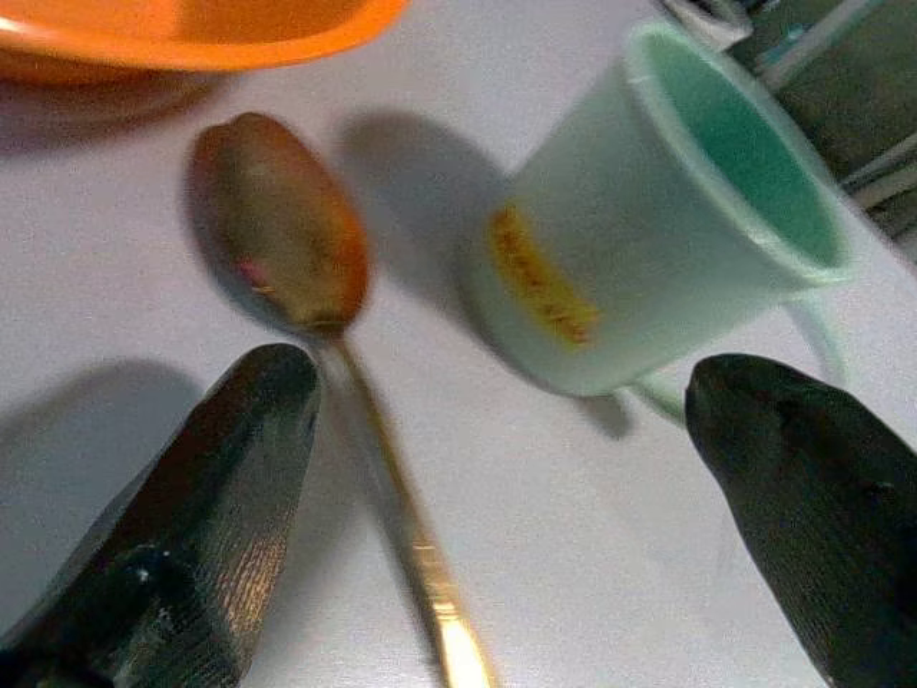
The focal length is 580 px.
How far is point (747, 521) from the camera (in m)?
0.085
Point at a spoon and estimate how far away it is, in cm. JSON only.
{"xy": [308, 308], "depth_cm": 12.8}
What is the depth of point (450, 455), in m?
0.134
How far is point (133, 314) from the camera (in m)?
0.111
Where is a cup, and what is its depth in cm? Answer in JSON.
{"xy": [646, 228], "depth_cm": 12.1}
